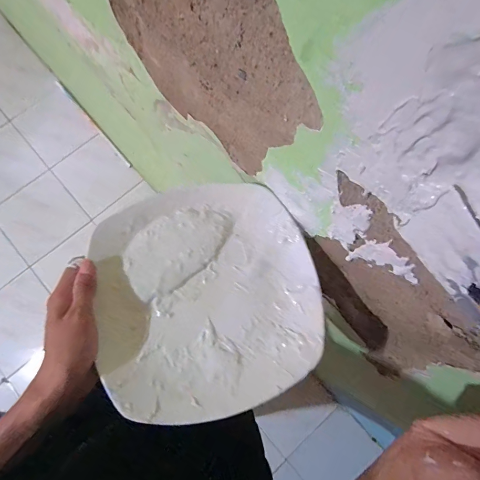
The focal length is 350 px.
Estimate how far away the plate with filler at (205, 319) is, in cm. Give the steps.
Opposite edges: (204, 184), (204, 422)
Physical span ≈ 24.8 cm
Apparent span = 422 − 184 = 238 px
Depth = focal length × physical span / apparent span = 350 × 24.8 / 238 = 36.5 cm
